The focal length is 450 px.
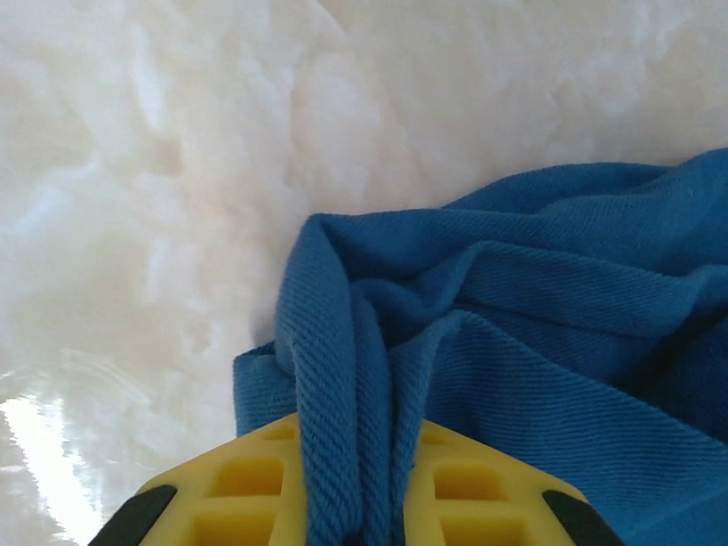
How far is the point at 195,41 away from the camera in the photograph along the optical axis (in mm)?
133

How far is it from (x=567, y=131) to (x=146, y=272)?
0.501ft

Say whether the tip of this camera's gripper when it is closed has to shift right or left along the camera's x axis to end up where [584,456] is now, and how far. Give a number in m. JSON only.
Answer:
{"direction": "right", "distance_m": 0.053}

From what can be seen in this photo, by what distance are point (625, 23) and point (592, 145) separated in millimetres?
48

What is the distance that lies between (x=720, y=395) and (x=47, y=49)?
21.6cm

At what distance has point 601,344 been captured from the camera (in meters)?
0.140

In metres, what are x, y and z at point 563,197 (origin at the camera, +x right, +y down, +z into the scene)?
(0.072, -0.027, 0.154)

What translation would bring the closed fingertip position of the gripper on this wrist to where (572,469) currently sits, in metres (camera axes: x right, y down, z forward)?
(0.051, 0.012, 0.012)

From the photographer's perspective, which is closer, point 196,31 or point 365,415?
point 365,415

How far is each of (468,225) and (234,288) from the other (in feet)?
0.243

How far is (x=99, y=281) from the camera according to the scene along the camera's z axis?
13.1 centimetres

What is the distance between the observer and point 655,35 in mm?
170

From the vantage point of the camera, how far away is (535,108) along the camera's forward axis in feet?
0.525

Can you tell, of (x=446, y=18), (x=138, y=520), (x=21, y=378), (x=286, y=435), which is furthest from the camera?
(x=446, y=18)

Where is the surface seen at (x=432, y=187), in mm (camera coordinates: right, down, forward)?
(26, -31, 153)

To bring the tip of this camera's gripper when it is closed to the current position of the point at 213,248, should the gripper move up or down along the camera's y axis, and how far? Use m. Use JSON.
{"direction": "up", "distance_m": 0.043}

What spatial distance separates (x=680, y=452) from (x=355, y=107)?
129mm

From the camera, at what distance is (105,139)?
0.129 meters

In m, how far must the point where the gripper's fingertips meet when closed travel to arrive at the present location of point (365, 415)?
0.029

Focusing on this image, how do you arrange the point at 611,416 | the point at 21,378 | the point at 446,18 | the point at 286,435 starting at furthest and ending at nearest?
the point at 446,18, the point at 21,378, the point at 611,416, the point at 286,435

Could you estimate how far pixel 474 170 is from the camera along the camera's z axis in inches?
6.14

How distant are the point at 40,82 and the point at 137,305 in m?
0.068

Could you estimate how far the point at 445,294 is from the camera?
4.99 inches

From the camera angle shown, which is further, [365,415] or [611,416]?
[611,416]

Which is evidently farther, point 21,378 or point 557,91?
point 557,91

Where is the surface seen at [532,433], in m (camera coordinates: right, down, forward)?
(0.043, 0.038, 0.108)

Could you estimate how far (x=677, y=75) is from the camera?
6.82 inches
